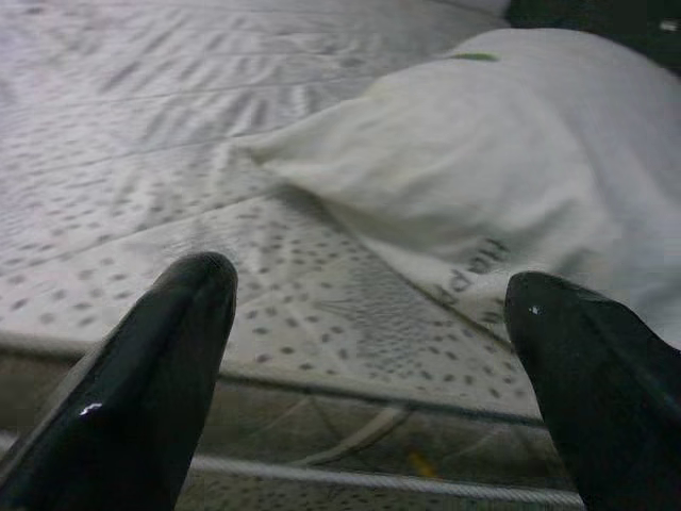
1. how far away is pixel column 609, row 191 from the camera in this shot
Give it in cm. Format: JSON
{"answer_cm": 29.0}
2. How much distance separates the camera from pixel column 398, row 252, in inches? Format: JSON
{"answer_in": 14.7}
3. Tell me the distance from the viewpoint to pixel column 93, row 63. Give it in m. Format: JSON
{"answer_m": 0.517}
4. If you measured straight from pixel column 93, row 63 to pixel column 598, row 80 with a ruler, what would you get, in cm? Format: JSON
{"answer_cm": 55.0}
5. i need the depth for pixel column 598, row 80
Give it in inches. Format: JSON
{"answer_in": 15.2}
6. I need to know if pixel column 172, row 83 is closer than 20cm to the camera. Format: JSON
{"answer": false}
